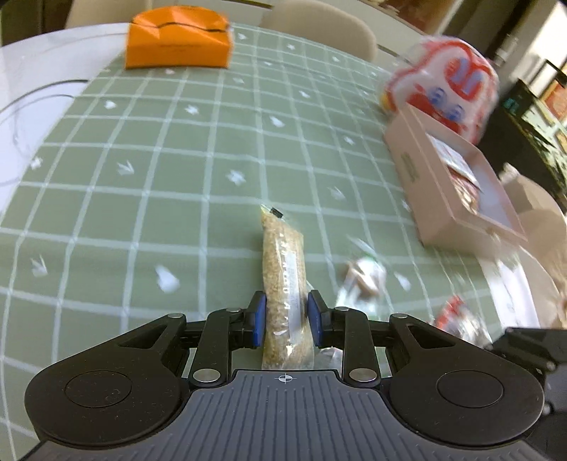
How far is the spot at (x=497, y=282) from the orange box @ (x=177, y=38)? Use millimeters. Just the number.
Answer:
558
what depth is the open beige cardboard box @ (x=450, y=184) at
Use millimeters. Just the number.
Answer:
234
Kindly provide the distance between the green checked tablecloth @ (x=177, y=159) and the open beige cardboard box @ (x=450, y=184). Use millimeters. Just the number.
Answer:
269
